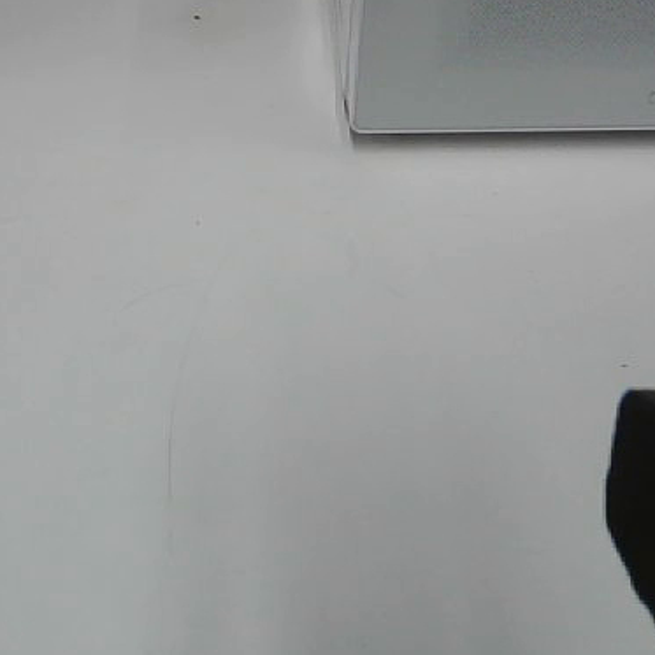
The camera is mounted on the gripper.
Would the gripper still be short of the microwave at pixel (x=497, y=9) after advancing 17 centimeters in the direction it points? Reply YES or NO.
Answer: YES
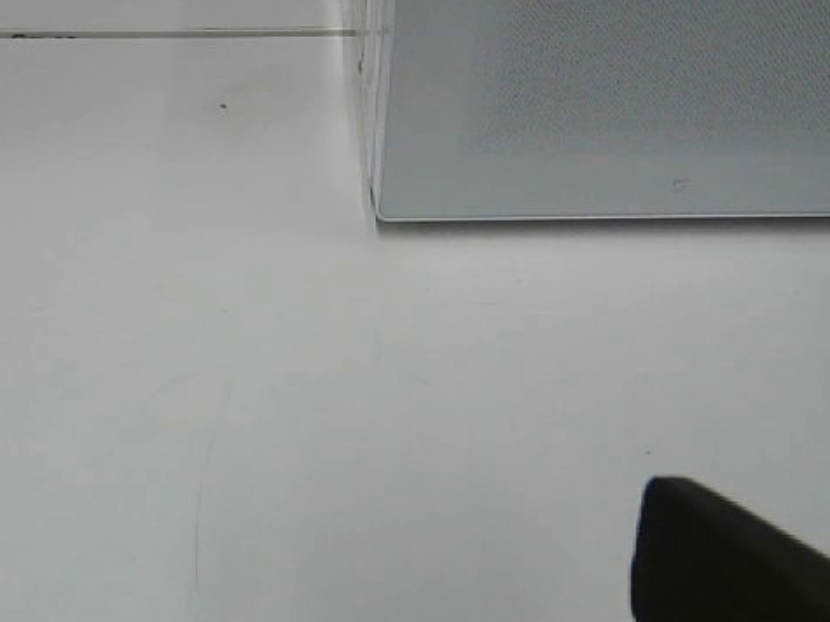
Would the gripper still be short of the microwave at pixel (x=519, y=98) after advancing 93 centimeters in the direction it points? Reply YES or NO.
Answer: NO
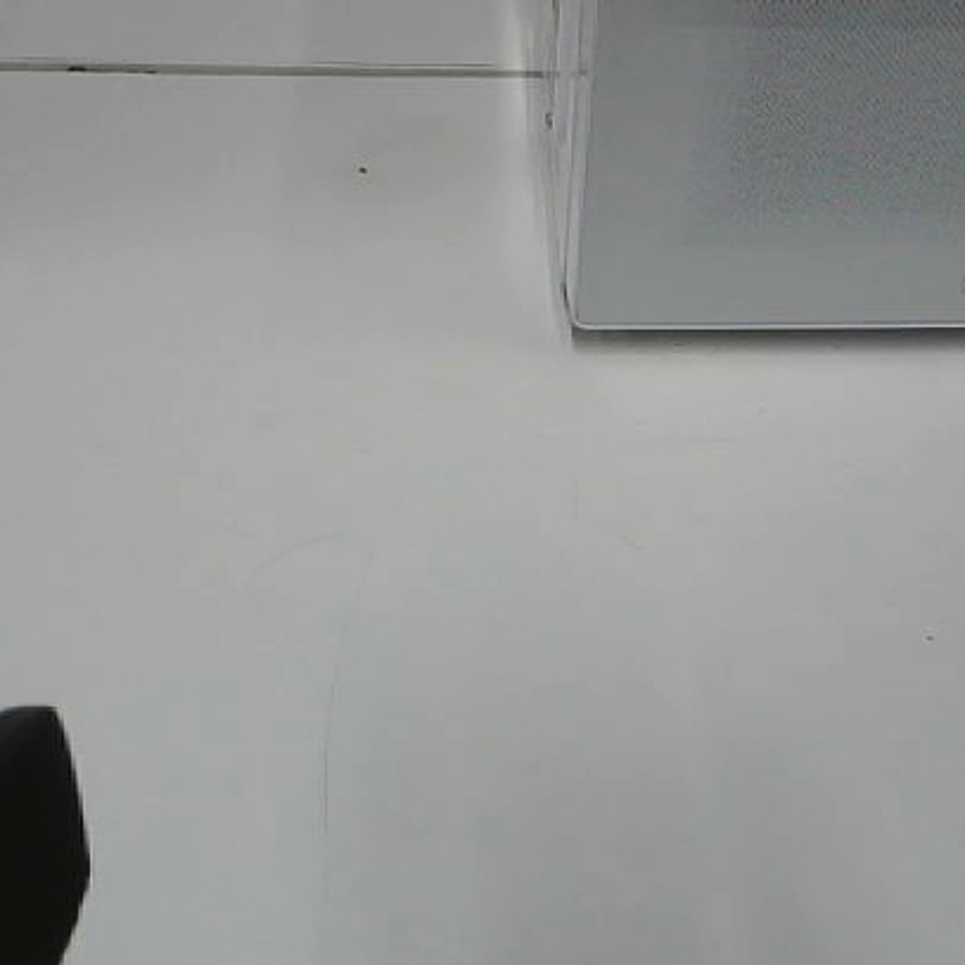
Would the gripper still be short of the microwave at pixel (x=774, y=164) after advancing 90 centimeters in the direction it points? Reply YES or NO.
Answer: NO
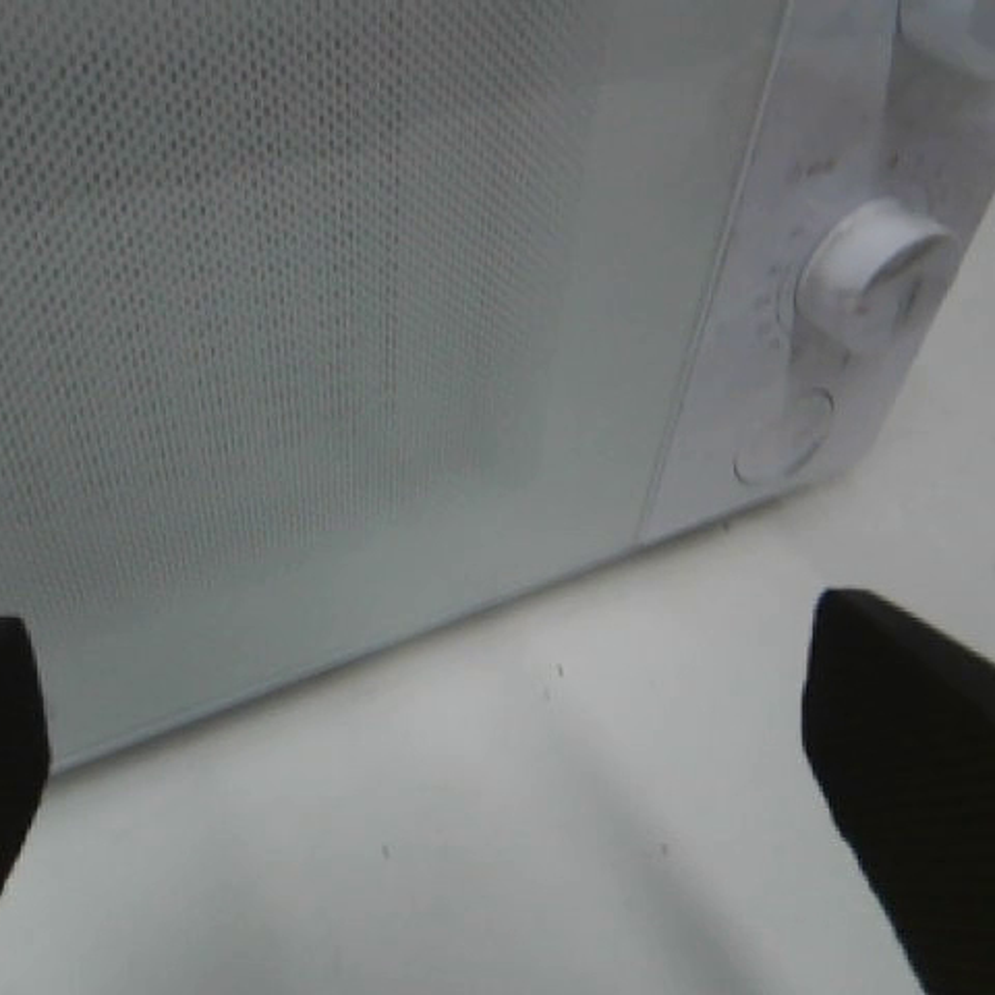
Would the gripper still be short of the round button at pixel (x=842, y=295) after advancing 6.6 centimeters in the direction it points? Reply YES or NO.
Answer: YES
